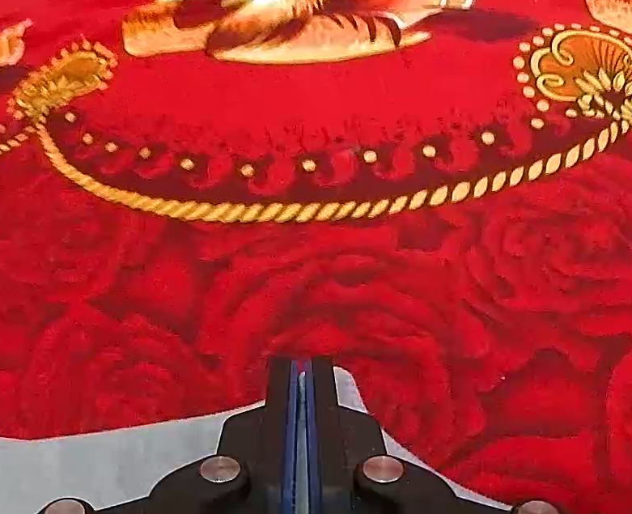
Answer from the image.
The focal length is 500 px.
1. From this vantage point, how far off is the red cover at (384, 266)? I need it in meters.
0.162 m.
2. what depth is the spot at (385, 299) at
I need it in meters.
0.156 m.
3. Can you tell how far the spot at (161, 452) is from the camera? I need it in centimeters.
13.1 cm.
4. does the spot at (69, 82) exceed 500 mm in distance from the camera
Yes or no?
No.
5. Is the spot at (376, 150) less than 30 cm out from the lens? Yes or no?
Yes.
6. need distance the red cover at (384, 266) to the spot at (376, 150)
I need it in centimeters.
5.0 cm.
